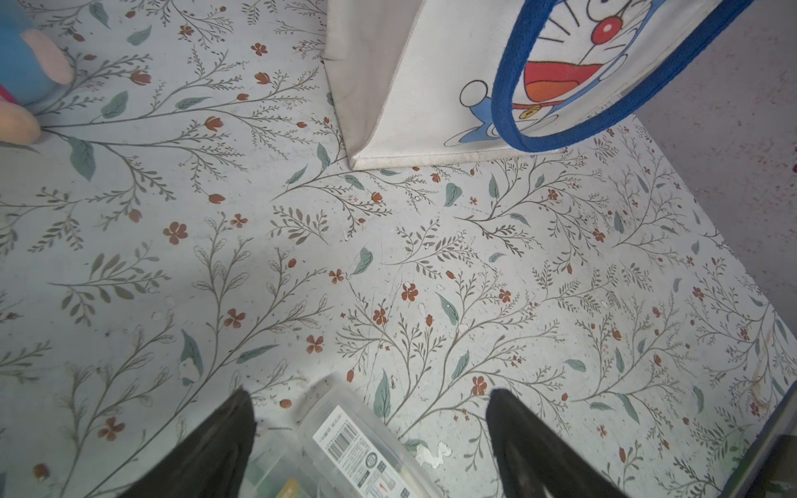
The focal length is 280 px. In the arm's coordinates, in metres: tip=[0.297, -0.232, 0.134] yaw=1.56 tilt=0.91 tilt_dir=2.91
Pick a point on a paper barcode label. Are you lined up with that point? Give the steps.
Paper barcode label: at (338, 436)
Where the gripper would land, going straight down: (334, 388)
Offset right in the picture ≈ 0.003 m
Offset up in the picture ≈ -0.027 m
Picture right, in the arm's axes = (cos(yaw), sin(yaw)) = (cos(1.56), sin(1.56)) = (0.011, 1.000)
Picture up, in the arm's axes = (-sin(yaw), cos(yaw)) = (-1.000, 0.011)
Move = offset right × picture right + offset up × picture up = 0.003 × (0.011, 1.000) + (-0.027) × (-1.000, 0.011) = (0.027, 0.003) m
Target = tip + move = (0.297, -0.232) + (0.027, 0.003) = (0.324, -0.229) m
Length of the move = √(0.027² + 0.003²) = 0.027 m
Lined up (within 0.02 m)? 0.027 ≥ 0.02, so no
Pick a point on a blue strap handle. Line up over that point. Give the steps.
Blue strap handle: at (587, 127)
Where the gripper would land, going straight down: (334, 388)
Offset right in the picture ≈ 0.208 m
Offset up in the picture ≈ 0.203 m
Picture right, in the arm's axes = (cos(yaw), sin(yaw)) = (cos(1.56), sin(1.56)) = (0.011, 1.000)
Picture up, in the arm's axes = (-sin(yaw), cos(yaw)) = (-1.000, 0.011)
Move = offset right × picture right + offset up × picture up = 0.208 × (0.011, 1.000) + 0.203 × (-1.000, 0.011) = (-0.201, 0.210) m
Target = tip + move = (0.297, -0.232) + (-0.201, 0.210) = (0.096, -0.022) m
Length of the move = √((-0.201)² + 0.210²) = 0.291 m
Lined up to begin with (within 0.02 m)? 0.291 ≥ 0.02, so no
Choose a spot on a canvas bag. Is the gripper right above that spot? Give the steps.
Canvas bag: at (460, 80)
Where the gripper would land, going straight down: (334, 388)
Offset right in the picture ≈ 0.072 m
Offset up in the picture ≈ 0.204 m
Picture right, in the arm's axes = (cos(yaw), sin(yaw)) = (cos(1.56), sin(1.56)) = (0.011, 1.000)
Picture up, in the arm's axes = (-sin(yaw), cos(yaw)) = (-1.000, 0.011)
Move = offset right × picture right + offset up × picture up = 0.072 × (0.011, 1.000) + 0.204 × (-1.000, 0.011) = (-0.203, 0.074) m
Target = tip + move = (0.297, -0.232) + (-0.203, 0.074) = (0.094, -0.158) m
Length of the move = √((-0.203)² + 0.074²) = 0.216 m
Lined up (within 0.02 m)? 0.216 ≥ 0.02, so no
